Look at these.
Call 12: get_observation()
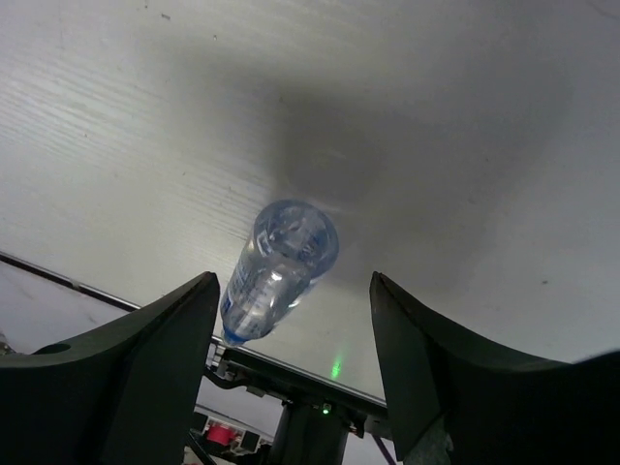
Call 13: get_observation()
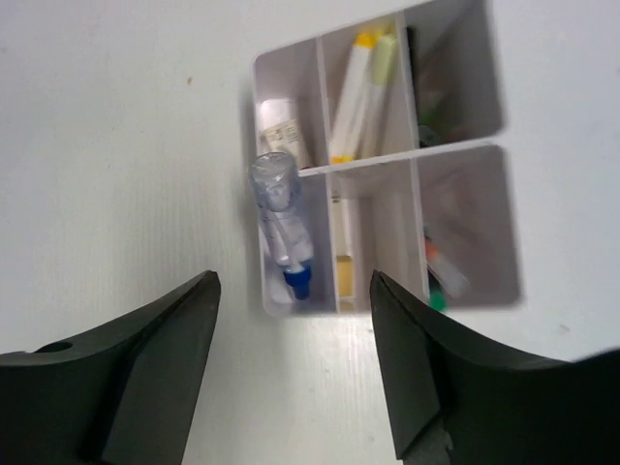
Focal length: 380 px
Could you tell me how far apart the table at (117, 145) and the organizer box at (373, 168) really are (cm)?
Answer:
Around 23.1 centimeters, point to point.
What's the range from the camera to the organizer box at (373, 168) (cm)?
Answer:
It's roughly 24.7 centimeters from the lens.
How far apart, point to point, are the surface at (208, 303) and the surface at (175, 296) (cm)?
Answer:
It's about 2.4 centimeters.
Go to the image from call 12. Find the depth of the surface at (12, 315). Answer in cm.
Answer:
It's roughly 45.8 centimeters from the lens.
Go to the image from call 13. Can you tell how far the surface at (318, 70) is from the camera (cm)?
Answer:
25.5 centimeters or so.
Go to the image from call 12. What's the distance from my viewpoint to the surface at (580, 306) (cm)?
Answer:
14.5 centimeters.
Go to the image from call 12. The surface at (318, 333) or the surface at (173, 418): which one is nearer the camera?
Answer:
The surface at (173, 418), it seems.
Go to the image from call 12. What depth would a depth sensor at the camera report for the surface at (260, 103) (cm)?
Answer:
It's about 11.2 centimeters away.
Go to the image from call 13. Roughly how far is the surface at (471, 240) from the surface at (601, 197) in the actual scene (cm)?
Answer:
It's about 20.9 centimeters.
